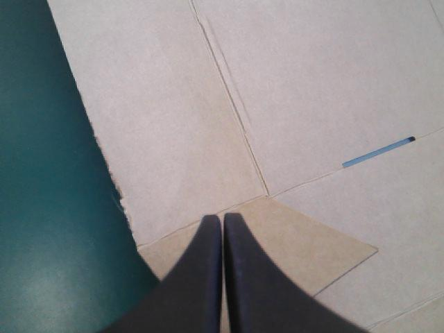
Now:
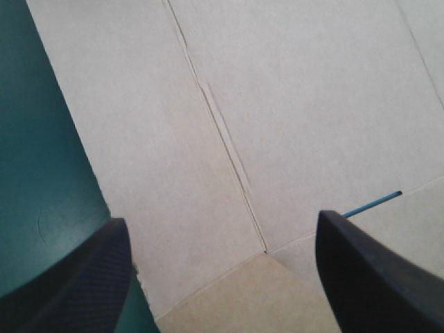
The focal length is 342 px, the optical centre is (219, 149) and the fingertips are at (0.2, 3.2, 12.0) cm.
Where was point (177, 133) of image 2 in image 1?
[172, 62]
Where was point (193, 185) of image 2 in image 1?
[188, 116]
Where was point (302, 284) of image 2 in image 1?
[308, 219]
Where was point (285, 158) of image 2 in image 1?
[289, 99]
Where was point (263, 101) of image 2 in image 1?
[267, 40]
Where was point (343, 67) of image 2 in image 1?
[350, 10]
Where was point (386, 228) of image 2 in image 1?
[401, 175]
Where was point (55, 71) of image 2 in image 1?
out of view
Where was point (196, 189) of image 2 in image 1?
[192, 121]
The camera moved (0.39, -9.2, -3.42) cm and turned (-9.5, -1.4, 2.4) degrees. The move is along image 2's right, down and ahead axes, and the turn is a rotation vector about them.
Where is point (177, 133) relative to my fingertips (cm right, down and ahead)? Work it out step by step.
In image 1: (172, 62)
Lens distortion: small
With the camera's turn undone = (172, 62) rotated by (9.5, 1.4, -2.4) degrees = (173, 1)
Parallax in y = 1 - 133 = -132 px
Pixels from centre = 1 - 149 = -148 px
Depth = (focal length * move down - pixels from centre * move ahead) / parallax = (342 * (-9.2) - (-148) * (-3.42)) / (-132) = (-3146.4 - 506.16) / (-132) = -3652.56 / (-132) = 27.7 cm
Right of the camera = (x - centre x) * depth / focal length = (177 - 219) * 27.7 / 342 = -3.4 cm
Down from the camera = (y - centre y) * depth / focal length = (133 - 149) * 27.7 / 342 = -1.3 cm
Offset = (right, down, depth) - fingertips = (-3.4, -1.3, 27.7) - (0.2, 3.2, 12.0) = (-3.6, -4.5, 15.7) cm
Between the fingers? no
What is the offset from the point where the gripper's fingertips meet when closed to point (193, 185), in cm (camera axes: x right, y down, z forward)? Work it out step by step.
In image 1: (188, 116)
Lens distortion: small
With the camera's turn undone = (188, 116) rotated by (9.5, 1.4, -2.4) degrees = (193, 59)
Parallax in y = 59 - 185 = -126 px
Pixels from centre = 59 - 149 = -90 px
Depth = (focal length * move down - pixels from centre * move ahead) / parallax = (342 * (-9.2) - (-90) * (-3.42)) / (-126) = (-3146.4 - 307.8) / (-126) = -3454.2 / (-126) = 27.4 cm
Right of the camera = (x - centre x) * depth / focal length = (193 - 219) * 27.4 / 342 = -2.1 cm
Down from the camera = (y - centre y) * depth / focal length = (185 - 149) * 27.4 / 342 = 2.9 cm
Offset = (right, down, depth) - fingertips = (-2.1, 2.9, 27.4) - (0.2, 3.2, 12.0) = (-2.3, -0.3, 15.4) cm
Between the fingers? no
